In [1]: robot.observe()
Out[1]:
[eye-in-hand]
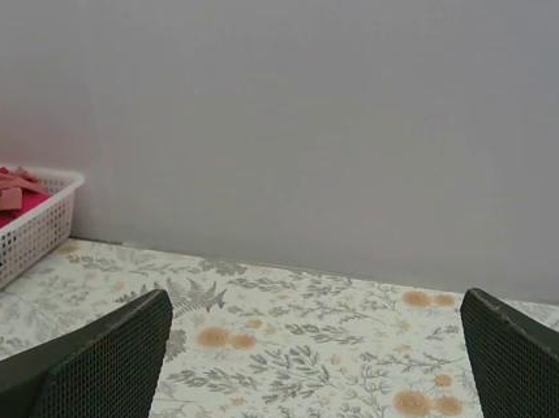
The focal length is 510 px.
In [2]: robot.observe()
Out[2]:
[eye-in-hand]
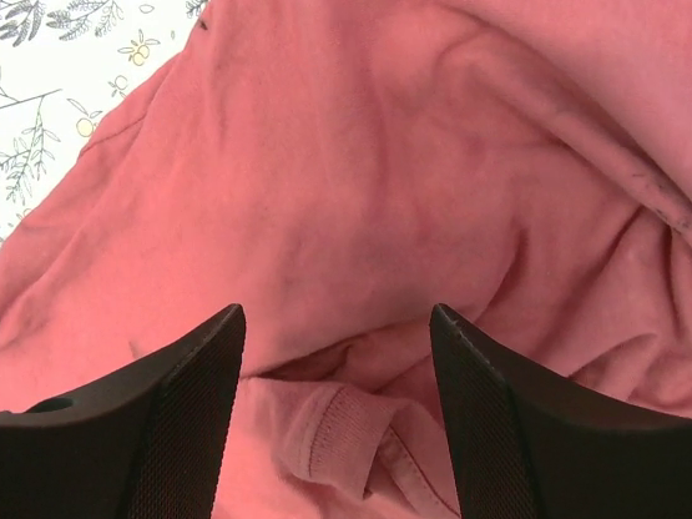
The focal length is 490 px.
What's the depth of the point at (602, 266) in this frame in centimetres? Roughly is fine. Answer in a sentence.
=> The distance from the camera to the point at (602, 266) is 16 cm.
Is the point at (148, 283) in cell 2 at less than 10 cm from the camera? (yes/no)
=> no
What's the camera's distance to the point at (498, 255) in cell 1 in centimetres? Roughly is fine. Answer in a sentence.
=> The z-distance from the camera to the point at (498, 255) in cell 1 is 72 cm.
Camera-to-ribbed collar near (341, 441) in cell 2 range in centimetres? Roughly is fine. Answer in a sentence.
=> The ribbed collar near (341, 441) in cell 2 lies at roughly 16 cm from the camera.
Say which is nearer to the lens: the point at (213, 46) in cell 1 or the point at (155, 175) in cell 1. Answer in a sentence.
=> Of the point at (155, 175) in cell 1 and the point at (213, 46) in cell 1, the one nearer the lens is the point at (213, 46) in cell 1.
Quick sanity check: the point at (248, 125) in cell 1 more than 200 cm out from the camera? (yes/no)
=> no
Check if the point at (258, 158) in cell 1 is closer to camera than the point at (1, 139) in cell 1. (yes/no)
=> yes
